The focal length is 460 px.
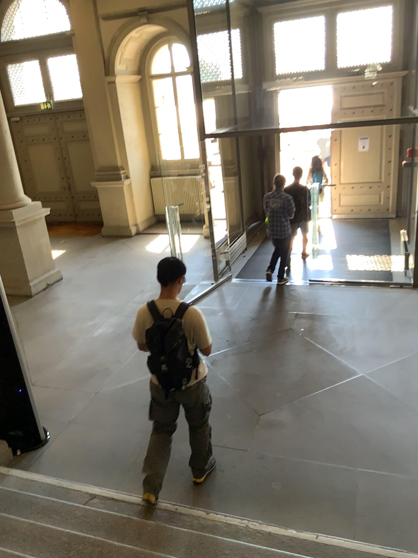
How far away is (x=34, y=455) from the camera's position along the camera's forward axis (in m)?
4.00

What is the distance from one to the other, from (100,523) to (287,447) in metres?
1.66

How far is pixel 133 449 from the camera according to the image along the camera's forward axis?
410 centimetres

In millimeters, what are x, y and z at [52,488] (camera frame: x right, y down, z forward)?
(-1148, 1585, 3410)

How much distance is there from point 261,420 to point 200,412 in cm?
99

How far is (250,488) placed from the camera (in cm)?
351

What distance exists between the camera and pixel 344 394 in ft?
14.6

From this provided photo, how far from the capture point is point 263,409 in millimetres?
4379

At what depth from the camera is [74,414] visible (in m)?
4.55

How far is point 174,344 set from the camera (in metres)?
2.97

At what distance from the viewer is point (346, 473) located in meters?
3.57

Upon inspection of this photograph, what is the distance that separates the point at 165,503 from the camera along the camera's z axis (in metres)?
3.28

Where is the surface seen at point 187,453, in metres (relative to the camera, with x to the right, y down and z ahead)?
(-0.18, 1.54, 3.95)

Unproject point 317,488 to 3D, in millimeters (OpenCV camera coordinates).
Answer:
(820, 1606, 3457)
